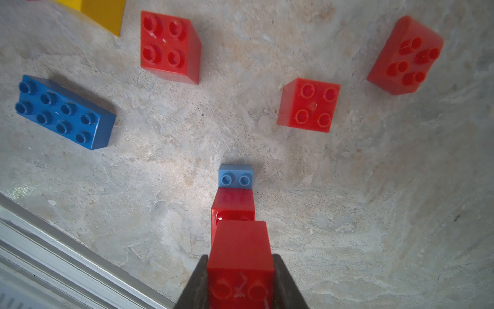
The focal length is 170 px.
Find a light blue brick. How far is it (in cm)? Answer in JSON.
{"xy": [234, 177], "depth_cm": 15.7}
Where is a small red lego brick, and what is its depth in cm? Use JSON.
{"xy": [240, 249], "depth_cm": 8.7}
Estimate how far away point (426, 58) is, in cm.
13.3
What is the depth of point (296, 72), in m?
0.155
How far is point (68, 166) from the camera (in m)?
0.175
